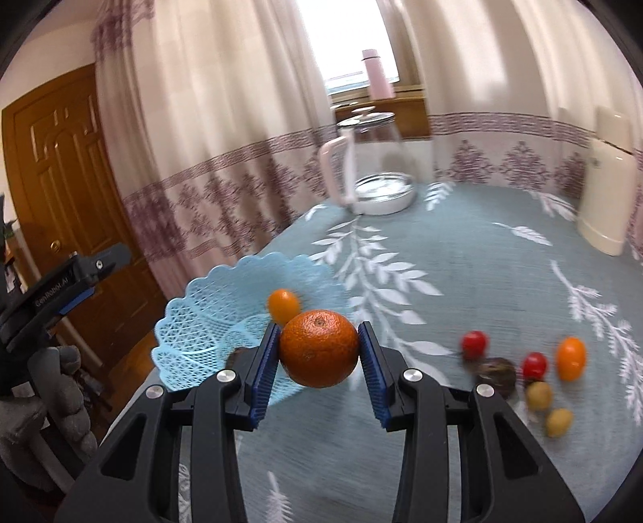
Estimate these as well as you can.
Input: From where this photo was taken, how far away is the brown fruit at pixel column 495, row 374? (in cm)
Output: 14.8 cm.
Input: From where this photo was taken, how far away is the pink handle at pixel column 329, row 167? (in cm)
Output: Around 41.1 cm.
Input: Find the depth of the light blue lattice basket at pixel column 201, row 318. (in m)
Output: Estimated at 0.284 m.
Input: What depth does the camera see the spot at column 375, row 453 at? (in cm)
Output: It's roughly 14.7 cm from the lens.
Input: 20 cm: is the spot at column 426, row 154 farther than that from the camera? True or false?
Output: True
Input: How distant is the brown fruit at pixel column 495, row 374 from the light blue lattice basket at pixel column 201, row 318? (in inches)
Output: Best guess: 12.7 in.
